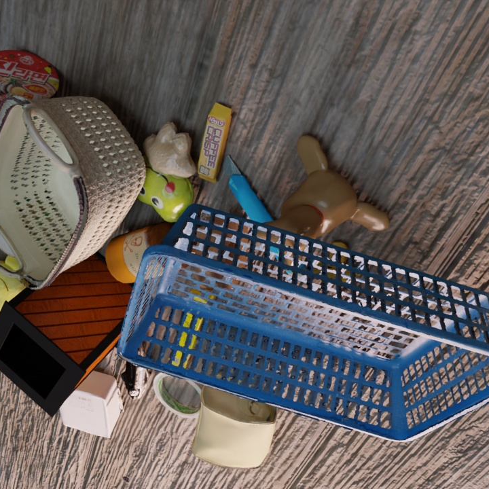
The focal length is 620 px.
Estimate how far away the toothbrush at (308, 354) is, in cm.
81.3
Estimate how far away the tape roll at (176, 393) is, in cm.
97.2
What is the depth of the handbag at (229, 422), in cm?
90.5
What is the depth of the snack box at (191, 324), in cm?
87.3
